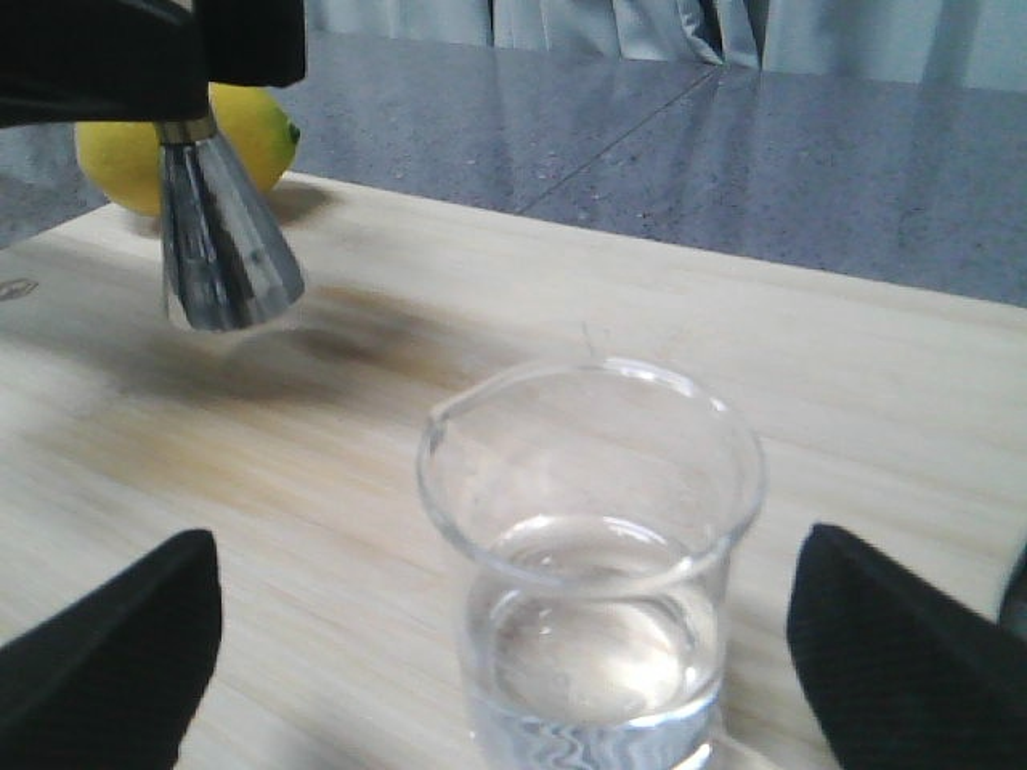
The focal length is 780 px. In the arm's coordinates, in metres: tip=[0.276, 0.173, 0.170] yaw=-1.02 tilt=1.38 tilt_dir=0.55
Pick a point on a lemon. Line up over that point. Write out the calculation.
Lemon: at (119, 153)
Spot straight below the gripper: (532, 749)
Offset right in the picture ≈ -0.151 m
Offset up in the picture ≈ 0.226 m
Picture right, in the arm's axes = (cos(yaw), sin(yaw)) = (cos(-1.02), sin(-1.02)) = (0.523, -0.852)
Picture up, in the arm's axes = (-sin(yaw), cos(yaw)) = (0.852, 0.523)
Move = offset right × picture right + offset up × picture up = -0.151 × (0.523, -0.852) + 0.226 × (0.852, 0.523) = (0.114, 0.247) m
Goal = tip + move = (0.276, 0.173) + (0.114, 0.247) = (0.390, 0.420) m
Length of the move = √(0.114² + 0.247²) = 0.272 m
Lined up already (within 0.02 m)? 0.272 ≥ 0.02, so no
